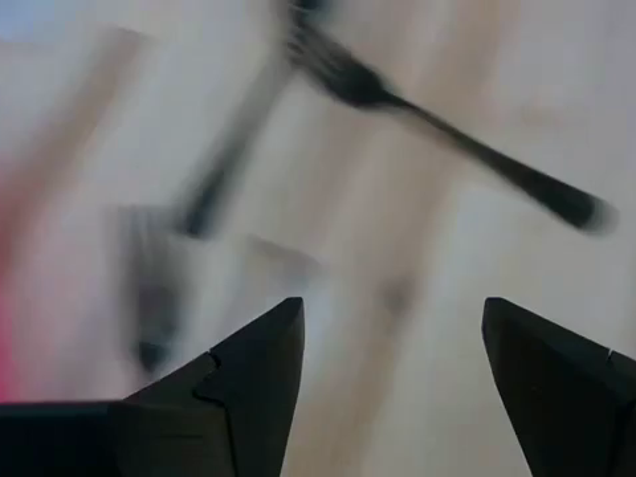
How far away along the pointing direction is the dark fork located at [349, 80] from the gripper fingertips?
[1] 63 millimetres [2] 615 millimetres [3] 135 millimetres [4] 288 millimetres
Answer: 3
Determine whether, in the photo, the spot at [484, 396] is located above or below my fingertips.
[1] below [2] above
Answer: 1
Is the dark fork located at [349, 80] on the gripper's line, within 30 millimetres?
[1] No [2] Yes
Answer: 1
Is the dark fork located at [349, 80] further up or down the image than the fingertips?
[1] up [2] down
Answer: 1
